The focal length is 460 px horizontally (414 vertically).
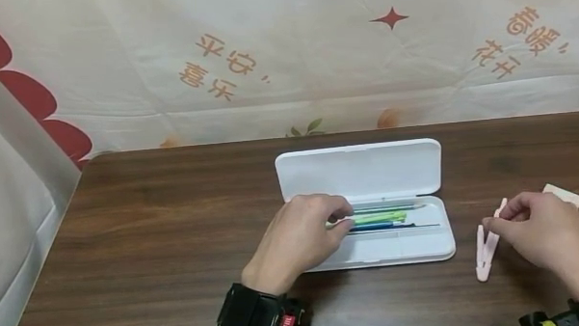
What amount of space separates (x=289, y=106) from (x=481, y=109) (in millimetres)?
283

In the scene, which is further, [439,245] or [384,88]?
[384,88]

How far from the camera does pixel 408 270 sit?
1.786 feet

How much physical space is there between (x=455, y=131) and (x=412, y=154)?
0.526 ft

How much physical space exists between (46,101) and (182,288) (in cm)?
35.1

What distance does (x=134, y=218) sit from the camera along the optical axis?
0.660 m

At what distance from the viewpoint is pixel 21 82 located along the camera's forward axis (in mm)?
634

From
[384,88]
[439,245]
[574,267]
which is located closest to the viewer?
[574,267]

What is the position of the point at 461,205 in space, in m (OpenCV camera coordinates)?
(0.221, 0.060, 0.583)

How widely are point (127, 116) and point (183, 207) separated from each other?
16.8 centimetres

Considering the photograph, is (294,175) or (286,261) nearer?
(286,261)

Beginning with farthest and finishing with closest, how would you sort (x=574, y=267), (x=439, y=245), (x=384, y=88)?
(x=384, y=88)
(x=439, y=245)
(x=574, y=267)

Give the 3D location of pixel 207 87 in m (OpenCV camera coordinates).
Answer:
(-0.108, -0.111, 0.608)

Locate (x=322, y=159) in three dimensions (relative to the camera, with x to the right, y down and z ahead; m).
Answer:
(0.042, -0.005, 0.565)

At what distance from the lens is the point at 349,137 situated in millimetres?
717

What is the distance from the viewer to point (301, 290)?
0.555 metres

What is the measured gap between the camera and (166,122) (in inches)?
27.08

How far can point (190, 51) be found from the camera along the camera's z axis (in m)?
0.554

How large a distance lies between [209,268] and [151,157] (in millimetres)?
257

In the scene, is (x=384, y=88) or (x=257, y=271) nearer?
(x=257, y=271)

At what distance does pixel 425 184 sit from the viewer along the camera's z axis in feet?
1.874

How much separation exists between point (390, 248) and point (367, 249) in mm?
27

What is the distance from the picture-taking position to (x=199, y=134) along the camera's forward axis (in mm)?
719
